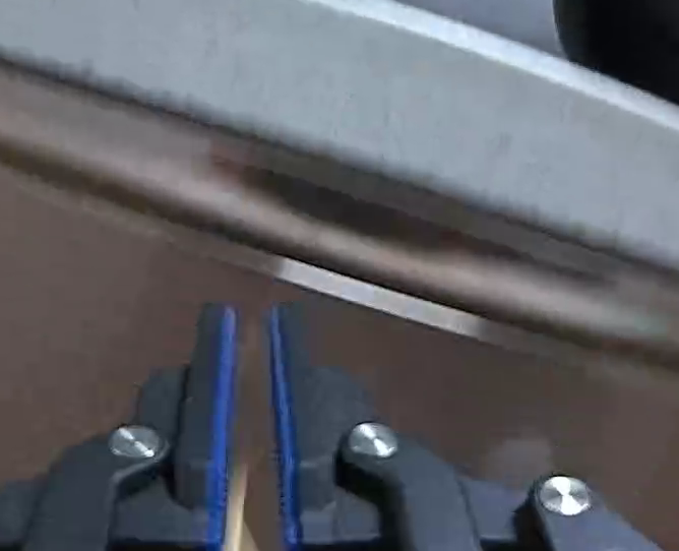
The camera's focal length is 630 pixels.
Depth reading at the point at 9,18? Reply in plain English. Maybe 163 mm.
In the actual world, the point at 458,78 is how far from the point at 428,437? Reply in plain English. Best guess: 113 mm.
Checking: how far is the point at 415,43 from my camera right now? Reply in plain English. Close to 166 mm.
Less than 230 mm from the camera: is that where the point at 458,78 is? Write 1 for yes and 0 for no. 1
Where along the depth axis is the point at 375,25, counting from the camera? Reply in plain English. Its depth is about 165 mm.
